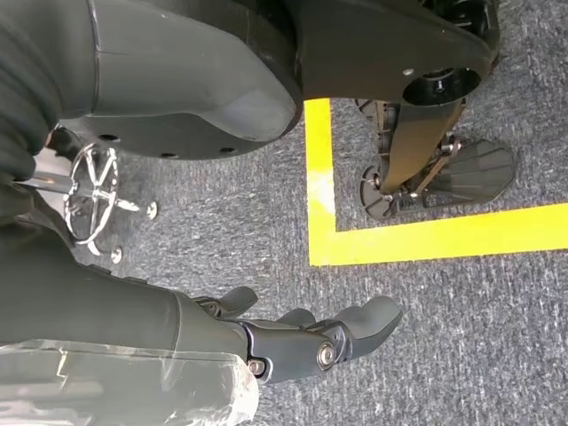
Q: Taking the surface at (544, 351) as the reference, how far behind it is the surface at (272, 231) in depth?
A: 41.9 cm
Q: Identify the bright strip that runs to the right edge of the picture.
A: It is yellow tape or a painted yellow line on the floor.
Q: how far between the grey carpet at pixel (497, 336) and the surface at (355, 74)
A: 60.8 cm
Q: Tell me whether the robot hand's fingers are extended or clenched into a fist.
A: The fingers are extended.
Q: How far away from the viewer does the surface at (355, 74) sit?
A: 25.6 cm
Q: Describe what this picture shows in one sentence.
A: Dark robot limbs, including a hand and a foot, are seen from above over a grey carpet marked with yellow tape, with a shiny metal ring-shaped stool base off to the left.
